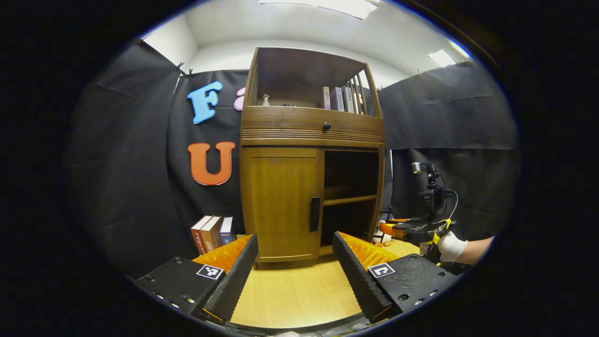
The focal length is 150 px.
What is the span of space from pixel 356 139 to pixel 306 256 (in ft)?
1.901

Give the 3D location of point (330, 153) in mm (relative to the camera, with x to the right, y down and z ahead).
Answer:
(135, -77, 590)

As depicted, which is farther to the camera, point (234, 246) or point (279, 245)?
point (279, 245)

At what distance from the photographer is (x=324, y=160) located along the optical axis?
1.671 ft

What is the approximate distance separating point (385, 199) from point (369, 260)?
1.418 m

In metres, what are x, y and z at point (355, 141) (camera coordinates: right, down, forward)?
(0.223, -0.125, 0.527)

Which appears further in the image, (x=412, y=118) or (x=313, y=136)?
(x=412, y=118)

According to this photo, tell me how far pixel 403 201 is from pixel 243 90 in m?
1.618

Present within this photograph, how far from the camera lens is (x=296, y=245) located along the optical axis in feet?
1.711

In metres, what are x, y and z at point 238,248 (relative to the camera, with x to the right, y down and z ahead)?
(-0.051, 0.078, 0.108)

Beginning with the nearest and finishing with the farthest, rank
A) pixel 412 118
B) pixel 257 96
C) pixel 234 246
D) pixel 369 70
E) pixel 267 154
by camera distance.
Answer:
1. pixel 234 246
2. pixel 267 154
3. pixel 369 70
4. pixel 257 96
5. pixel 412 118

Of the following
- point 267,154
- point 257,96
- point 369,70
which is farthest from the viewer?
point 257,96

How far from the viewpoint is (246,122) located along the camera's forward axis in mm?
447

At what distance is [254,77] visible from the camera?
1.782 feet

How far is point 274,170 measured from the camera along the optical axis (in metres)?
0.479

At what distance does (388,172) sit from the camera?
1.210m

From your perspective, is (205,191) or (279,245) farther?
(205,191)

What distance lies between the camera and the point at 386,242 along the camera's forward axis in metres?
0.648

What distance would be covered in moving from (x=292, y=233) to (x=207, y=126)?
0.883 meters

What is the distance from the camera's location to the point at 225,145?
34.09 inches

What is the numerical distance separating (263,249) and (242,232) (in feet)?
1.715

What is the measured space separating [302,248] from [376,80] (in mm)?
1786

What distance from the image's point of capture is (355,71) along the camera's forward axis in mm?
629
